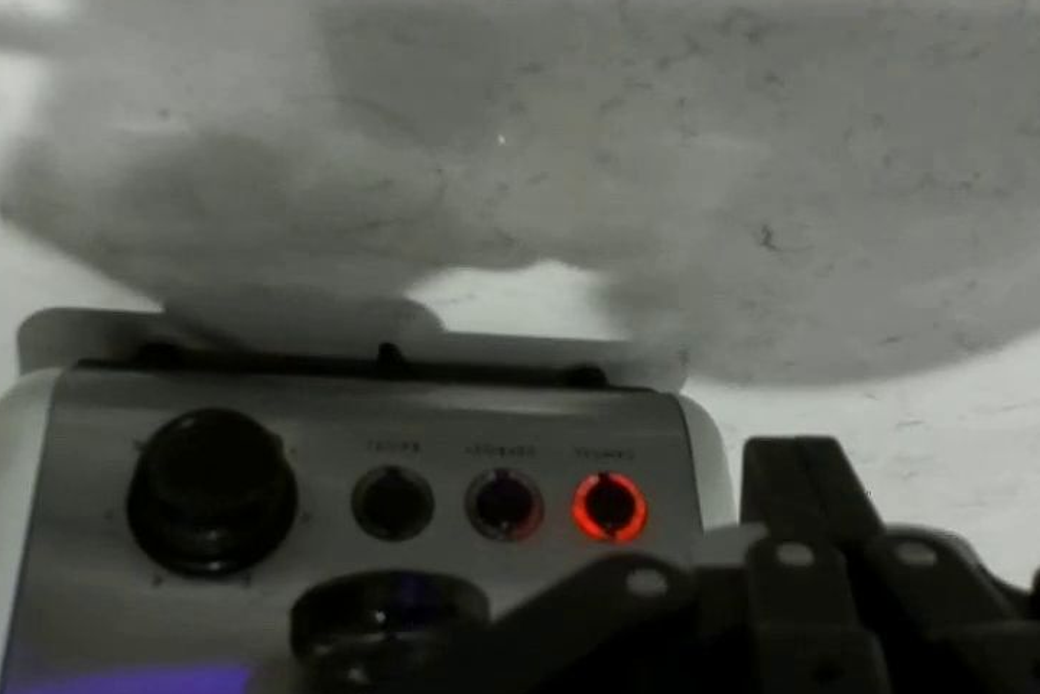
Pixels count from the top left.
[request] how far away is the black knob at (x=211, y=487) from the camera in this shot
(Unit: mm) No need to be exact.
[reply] Roughly 188 millimetres from the viewpoint.
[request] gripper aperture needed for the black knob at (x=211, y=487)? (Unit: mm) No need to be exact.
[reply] 29 millimetres
